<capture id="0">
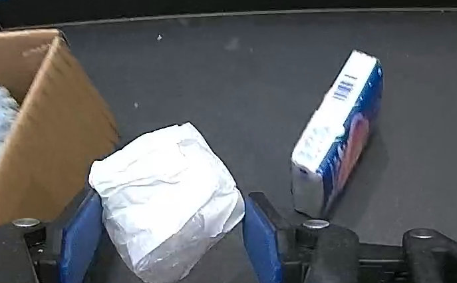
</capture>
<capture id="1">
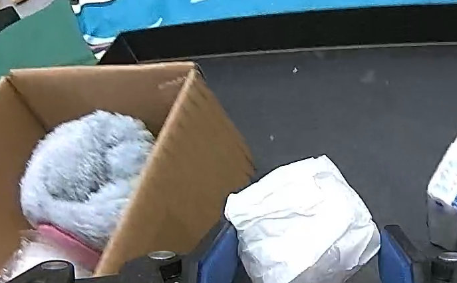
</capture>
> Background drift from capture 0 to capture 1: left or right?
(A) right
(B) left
A
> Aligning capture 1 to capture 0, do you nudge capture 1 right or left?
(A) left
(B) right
A
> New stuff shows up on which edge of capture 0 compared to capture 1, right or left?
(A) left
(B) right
B
